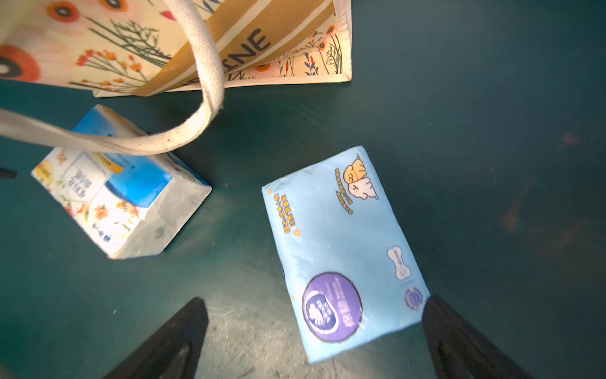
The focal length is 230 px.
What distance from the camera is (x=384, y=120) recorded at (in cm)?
26.5

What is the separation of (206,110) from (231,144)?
0.354ft

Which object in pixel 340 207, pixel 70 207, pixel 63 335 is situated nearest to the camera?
pixel 340 207

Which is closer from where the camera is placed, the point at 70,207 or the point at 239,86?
the point at 70,207

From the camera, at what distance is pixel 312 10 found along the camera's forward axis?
0.214m

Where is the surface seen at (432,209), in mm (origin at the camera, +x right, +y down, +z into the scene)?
(136, 19, 235)

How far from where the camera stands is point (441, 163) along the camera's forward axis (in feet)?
0.803

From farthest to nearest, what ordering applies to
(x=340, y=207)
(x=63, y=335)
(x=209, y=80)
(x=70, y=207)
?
(x=63, y=335) → (x=70, y=207) → (x=340, y=207) → (x=209, y=80)

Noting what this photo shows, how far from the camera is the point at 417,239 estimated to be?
23.0 cm

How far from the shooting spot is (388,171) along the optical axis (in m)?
0.251

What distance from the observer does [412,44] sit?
0.285 metres

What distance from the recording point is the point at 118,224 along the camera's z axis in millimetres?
203

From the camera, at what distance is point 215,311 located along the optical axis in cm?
24.0

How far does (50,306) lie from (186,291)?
16.2 centimetres

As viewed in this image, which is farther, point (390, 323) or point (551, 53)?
point (551, 53)

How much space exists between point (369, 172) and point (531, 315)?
7.59 inches

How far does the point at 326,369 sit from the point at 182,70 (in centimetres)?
28.3

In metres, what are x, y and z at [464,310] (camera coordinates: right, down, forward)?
(0.152, 0.106, 0.211)

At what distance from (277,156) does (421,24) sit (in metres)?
0.249

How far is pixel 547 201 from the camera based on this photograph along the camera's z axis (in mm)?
222

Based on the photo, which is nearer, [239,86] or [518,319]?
[518,319]

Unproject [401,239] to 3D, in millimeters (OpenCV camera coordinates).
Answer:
(79, 37, 181)

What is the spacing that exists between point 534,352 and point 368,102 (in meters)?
0.274
